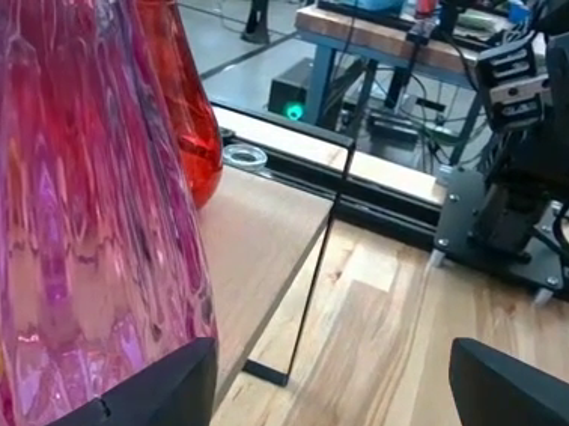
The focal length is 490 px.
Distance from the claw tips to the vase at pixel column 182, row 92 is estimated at 5.1 in.
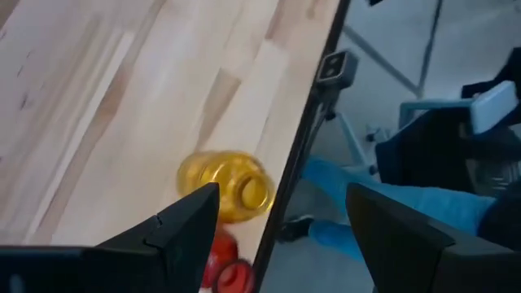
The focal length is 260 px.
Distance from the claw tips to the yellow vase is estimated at 4.7 in.
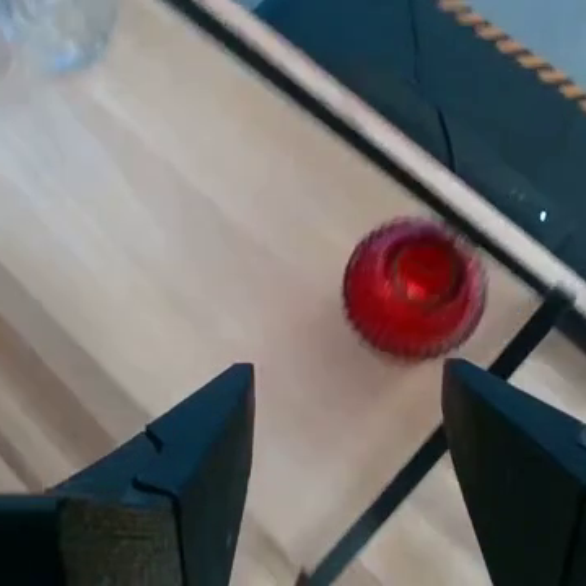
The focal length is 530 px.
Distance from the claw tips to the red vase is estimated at 3.3 in.
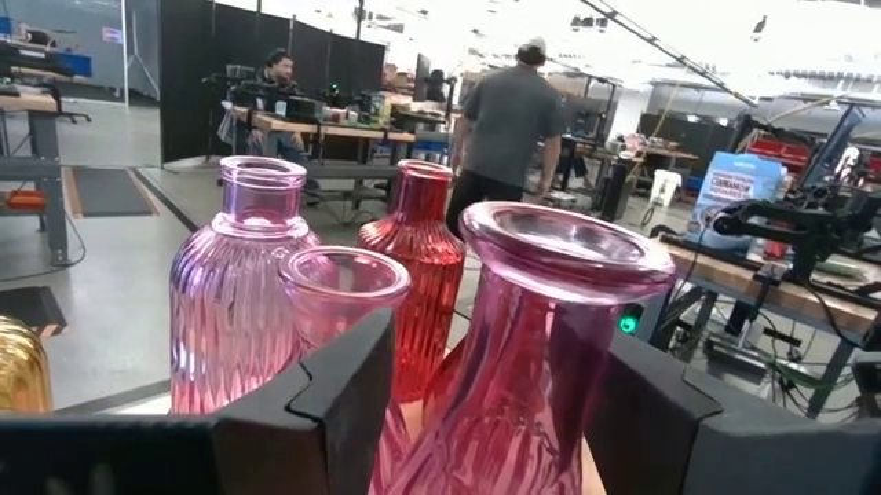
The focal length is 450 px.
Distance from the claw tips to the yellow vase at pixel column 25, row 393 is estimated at 5.1 in.
